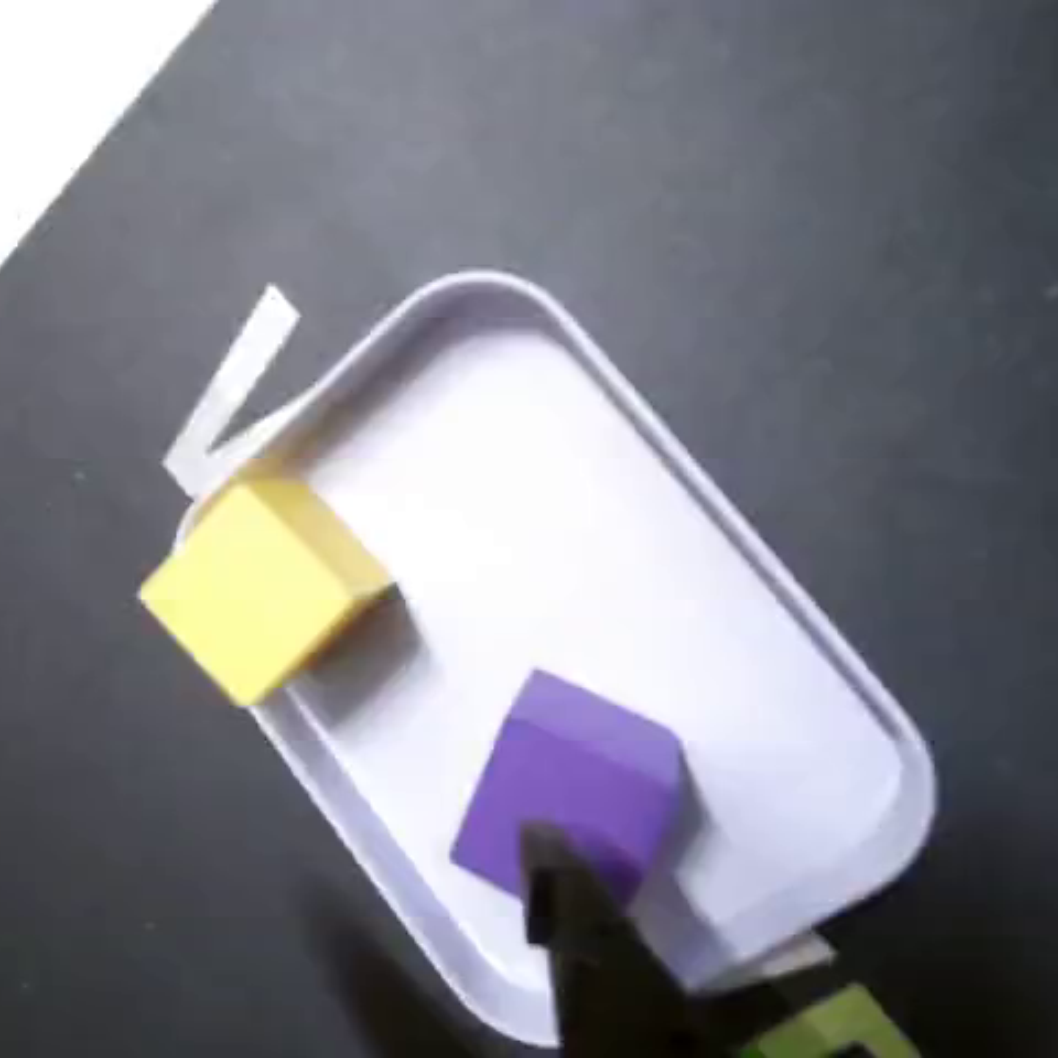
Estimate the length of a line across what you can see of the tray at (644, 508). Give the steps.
True span ~ 9.2 cm
Edges: (346, 840), (739, 514)
Span in the image = sqrt((739 - 346)**2 + (840 - 514)**2) = 511 px
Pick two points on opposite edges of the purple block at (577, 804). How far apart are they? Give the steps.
True span ~ 2.9 cm
Edges: (485, 763), (666, 845)
Span in the image = sqrt((666 - 485)**2 + (845 - 763)**2) = 199 px
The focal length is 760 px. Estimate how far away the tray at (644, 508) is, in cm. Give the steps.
Depth = focal length * true span / span in the image = 760 * 9.2 / 511 = 13.7 cm
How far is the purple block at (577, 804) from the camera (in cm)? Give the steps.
Depth = focal length * true span / span in the image = 760 * 2.9 / 199 = 11.1 cm
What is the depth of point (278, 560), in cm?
12.9
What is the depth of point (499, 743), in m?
0.119
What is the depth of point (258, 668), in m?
0.133
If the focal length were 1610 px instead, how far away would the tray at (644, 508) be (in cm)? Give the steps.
Depth = focal length * true span / span in the image = 1610 * 9.2 / 511 = 29.0 cm
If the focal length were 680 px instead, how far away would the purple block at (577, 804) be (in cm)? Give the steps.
Depth = focal length * true span / span in the image = 680 * 2.9 / 199 = 9.9 cm
